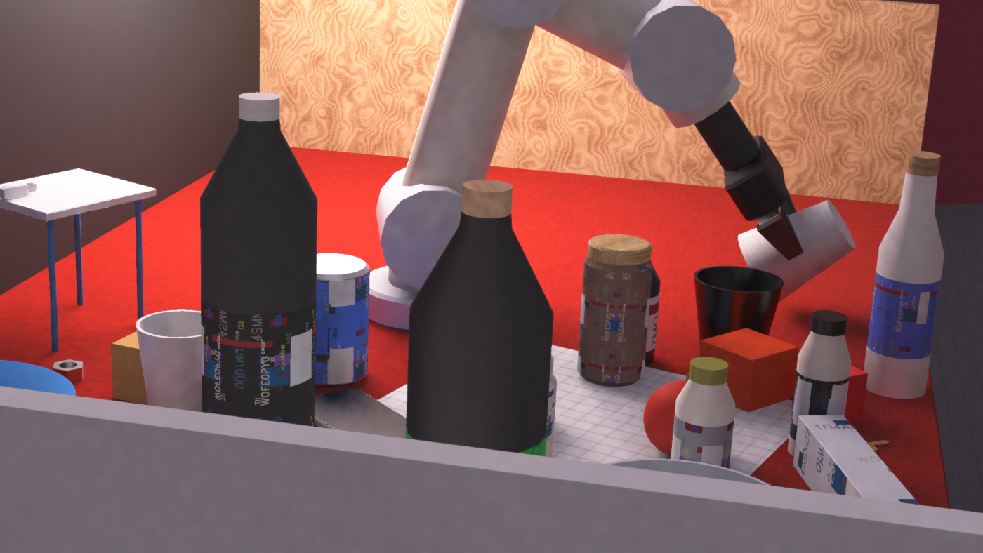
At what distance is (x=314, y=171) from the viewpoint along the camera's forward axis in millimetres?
2255

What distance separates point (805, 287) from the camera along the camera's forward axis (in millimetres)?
1829

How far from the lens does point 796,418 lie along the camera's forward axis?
134.8cm

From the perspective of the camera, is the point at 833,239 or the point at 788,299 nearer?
the point at 833,239

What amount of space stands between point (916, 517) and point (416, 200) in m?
1.017

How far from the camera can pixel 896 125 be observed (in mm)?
2198

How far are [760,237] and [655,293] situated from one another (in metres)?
0.210

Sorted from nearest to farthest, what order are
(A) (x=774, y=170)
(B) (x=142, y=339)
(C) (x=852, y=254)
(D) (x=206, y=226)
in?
(D) (x=206, y=226)
(B) (x=142, y=339)
(A) (x=774, y=170)
(C) (x=852, y=254)

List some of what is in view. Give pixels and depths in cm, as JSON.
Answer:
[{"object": "can", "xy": [341, 320], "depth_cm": 143.9}]

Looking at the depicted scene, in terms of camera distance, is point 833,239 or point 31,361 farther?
point 833,239

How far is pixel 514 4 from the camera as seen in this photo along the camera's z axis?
1.533 m

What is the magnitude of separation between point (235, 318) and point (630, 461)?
312 millimetres

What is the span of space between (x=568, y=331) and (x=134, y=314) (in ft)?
1.476

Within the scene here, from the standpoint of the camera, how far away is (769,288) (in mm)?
1592

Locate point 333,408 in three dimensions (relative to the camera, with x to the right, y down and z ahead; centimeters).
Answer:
(-14.0, 11.6, 139.1)

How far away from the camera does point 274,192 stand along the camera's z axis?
1.156m

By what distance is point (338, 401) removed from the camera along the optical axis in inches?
55.34

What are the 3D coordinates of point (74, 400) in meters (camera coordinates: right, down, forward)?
(-0.180, 0.054, 0.681)
